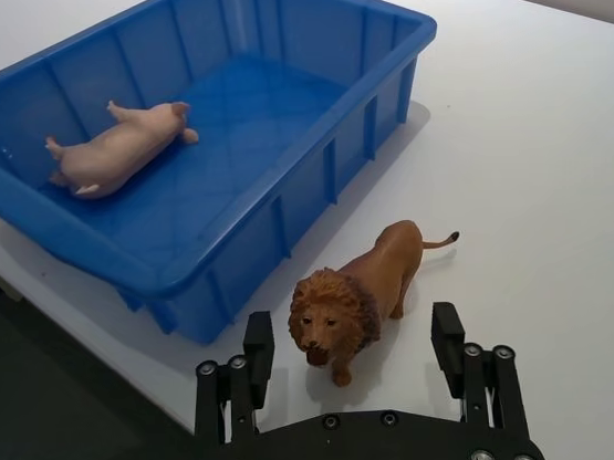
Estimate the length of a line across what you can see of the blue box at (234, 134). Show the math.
True span ~ 17.7 cm
Edges: (102, 22), (323, 210)
Span in the image = sqrt((323 - 102)**2 + (210 - 22)**2) = 290 px
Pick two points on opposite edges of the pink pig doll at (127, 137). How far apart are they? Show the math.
True span ~ 9.4 cm
Edges: (52, 182), (187, 102)
Span in the image = sqrt((187 - 52)**2 + (182 - 102)**2) = 157 px
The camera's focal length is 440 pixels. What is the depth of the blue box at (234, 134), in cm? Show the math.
Distance = focal length * true span / span in the image = 440 * 17.7 / 290 = 26.9 cm
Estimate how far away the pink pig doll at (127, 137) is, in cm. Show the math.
Distance = focal length * true span / span in the image = 440 * 9.4 / 157 = 26.3 cm
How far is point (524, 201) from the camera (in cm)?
27.2
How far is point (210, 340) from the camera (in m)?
0.206
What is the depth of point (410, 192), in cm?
27.5
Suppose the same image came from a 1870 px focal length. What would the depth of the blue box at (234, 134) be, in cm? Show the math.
Distance = focal length * true span / span in the image = 1870 * 17.7 / 290 = 114.1 cm
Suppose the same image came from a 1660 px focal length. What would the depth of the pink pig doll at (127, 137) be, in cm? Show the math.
Distance = focal length * true span / span in the image = 1660 * 9.4 / 157 = 99.4 cm
